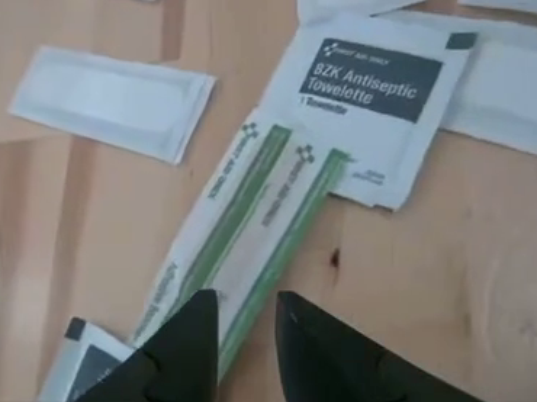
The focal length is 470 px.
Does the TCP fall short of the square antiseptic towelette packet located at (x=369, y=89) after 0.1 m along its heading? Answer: nope
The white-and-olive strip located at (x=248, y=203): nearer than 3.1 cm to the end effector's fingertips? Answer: nope
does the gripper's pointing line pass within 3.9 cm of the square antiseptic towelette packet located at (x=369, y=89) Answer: nope
